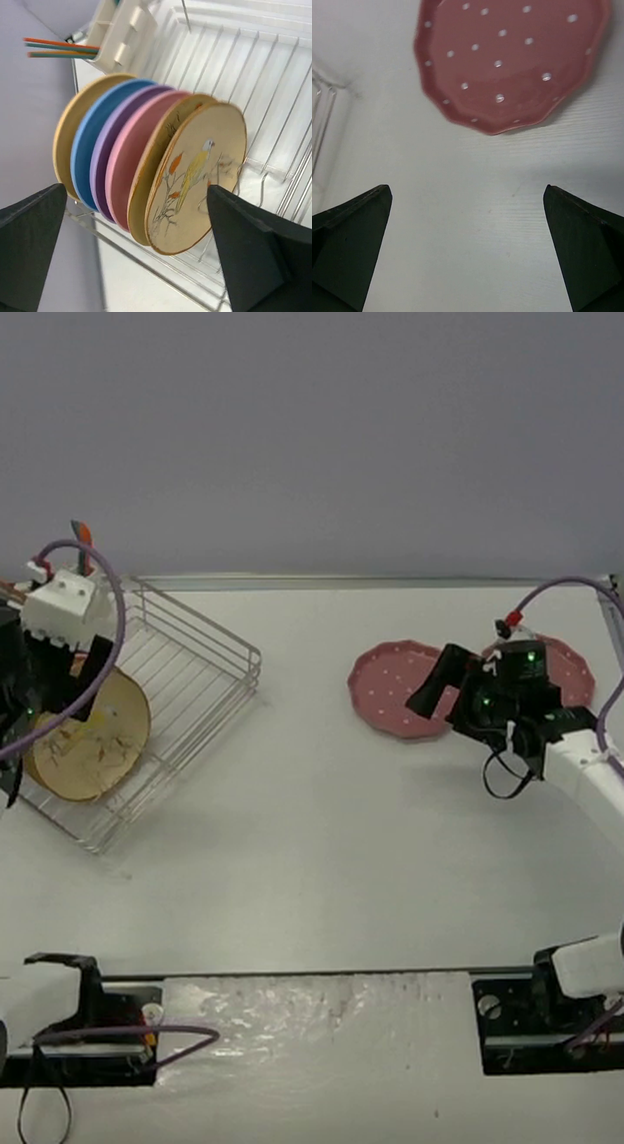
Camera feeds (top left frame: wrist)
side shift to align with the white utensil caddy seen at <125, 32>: left: 2.6 centimeters
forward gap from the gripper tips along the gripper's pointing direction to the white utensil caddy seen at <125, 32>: 31.1 centimeters
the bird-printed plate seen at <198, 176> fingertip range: 18.2 centimeters
